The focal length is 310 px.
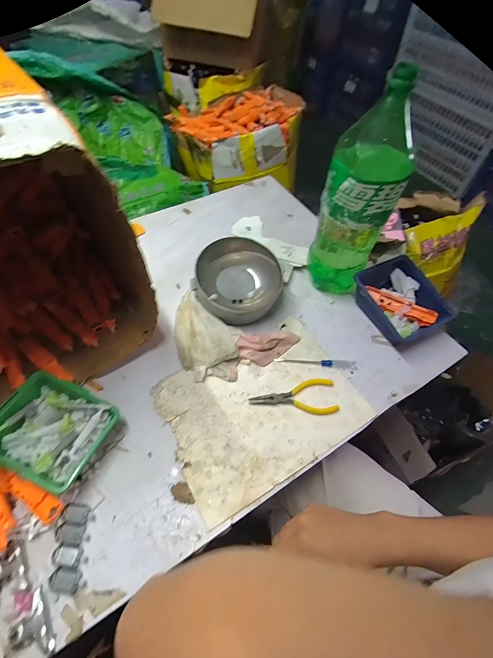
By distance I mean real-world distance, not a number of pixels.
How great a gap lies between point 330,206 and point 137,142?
70.7 cm

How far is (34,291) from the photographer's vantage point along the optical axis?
1.642 ft

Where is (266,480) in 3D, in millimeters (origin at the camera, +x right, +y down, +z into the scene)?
(26, 194, 403)

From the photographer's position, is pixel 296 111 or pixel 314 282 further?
pixel 296 111

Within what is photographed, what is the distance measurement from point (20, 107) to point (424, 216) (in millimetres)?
805

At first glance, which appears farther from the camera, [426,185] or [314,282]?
[426,185]

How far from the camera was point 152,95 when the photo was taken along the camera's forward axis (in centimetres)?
92.4

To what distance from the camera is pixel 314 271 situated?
58.5 cm

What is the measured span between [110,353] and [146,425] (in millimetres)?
125

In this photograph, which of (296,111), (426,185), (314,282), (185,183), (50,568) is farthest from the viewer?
(426,185)

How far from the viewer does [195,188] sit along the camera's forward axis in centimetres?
73.5

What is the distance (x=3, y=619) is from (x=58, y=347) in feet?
1.019

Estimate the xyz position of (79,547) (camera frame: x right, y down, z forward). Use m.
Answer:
(-0.186, 0.243, 0.349)

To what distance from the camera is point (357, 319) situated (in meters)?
0.557

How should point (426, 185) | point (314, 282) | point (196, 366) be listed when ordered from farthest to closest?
point (426, 185) → point (314, 282) → point (196, 366)

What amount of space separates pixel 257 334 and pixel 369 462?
0.291m

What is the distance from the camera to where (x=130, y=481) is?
0.397 meters

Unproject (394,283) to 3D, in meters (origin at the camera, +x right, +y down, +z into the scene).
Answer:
(0.265, -0.082, 0.563)

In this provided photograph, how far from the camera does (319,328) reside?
0.541 meters

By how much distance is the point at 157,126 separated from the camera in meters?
0.881

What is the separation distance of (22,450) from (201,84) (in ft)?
3.360

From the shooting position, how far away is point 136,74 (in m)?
0.871

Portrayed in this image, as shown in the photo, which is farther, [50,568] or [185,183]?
[185,183]
